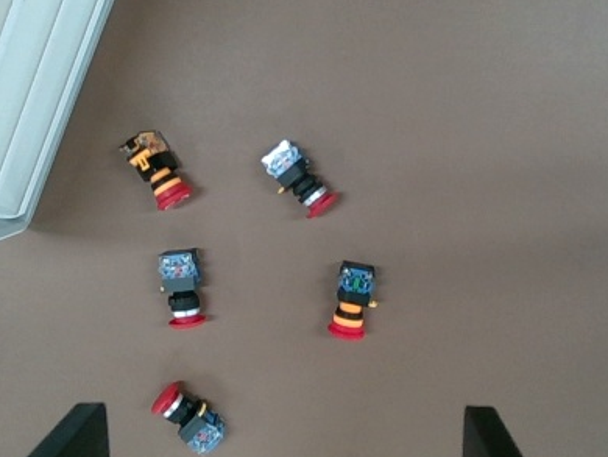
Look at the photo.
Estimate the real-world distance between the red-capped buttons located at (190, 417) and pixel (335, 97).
Just about 0.372 m.
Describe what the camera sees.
Five small parts with red round ends and dark, blocky bodies are scattered on a plain brownish-grey surface. Some have orange bands and others have white ones. A pale, ridged object shows at the upper left, and two dark gripper tips show along the bottom edge.
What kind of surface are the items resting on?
A plain brownish-grey surface
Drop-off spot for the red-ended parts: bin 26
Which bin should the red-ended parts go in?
Bin 26
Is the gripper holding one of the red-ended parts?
No, it's empty.
